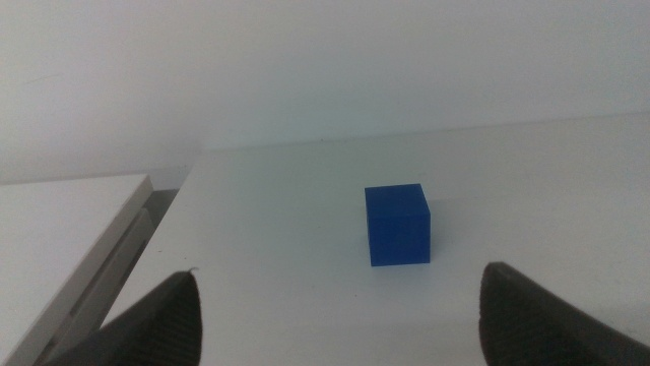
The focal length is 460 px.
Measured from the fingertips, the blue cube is 26.0 cm away.
